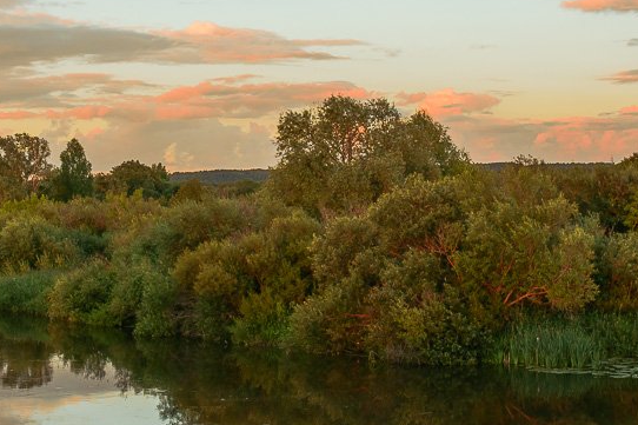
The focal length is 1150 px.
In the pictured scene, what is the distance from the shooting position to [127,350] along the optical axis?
29.8 m

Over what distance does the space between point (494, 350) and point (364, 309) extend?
9.83ft

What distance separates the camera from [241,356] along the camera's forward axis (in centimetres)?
2785

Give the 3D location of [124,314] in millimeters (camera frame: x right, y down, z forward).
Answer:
(-5820, 3080, 34147)

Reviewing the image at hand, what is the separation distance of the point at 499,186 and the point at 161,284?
1086 cm

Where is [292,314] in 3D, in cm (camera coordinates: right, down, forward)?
(-65, 244, 2766)

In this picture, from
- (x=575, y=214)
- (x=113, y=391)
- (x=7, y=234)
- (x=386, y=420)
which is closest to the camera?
(x=386, y=420)

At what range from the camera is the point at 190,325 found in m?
31.4

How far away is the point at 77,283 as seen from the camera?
3668 cm

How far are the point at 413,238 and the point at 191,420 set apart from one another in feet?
27.3

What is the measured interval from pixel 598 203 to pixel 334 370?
1541 centimetres

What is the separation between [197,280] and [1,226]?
82.3 feet

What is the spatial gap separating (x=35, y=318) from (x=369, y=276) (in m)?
16.1

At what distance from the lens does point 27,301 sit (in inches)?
1587

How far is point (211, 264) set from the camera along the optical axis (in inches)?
1214

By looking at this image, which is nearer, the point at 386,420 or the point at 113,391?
the point at 386,420

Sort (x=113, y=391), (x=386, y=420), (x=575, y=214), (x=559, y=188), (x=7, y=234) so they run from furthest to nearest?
(x=7, y=234)
(x=559, y=188)
(x=575, y=214)
(x=113, y=391)
(x=386, y=420)

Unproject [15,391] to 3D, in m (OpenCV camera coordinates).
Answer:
(-6.28, 3.74, 23.44)

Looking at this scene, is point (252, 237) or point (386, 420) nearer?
point (386, 420)

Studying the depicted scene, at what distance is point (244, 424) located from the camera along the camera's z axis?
64.5 ft

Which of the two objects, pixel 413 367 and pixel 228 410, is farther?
pixel 413 367

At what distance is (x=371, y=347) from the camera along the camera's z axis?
26.2 metres

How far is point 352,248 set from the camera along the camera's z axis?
27.1 m
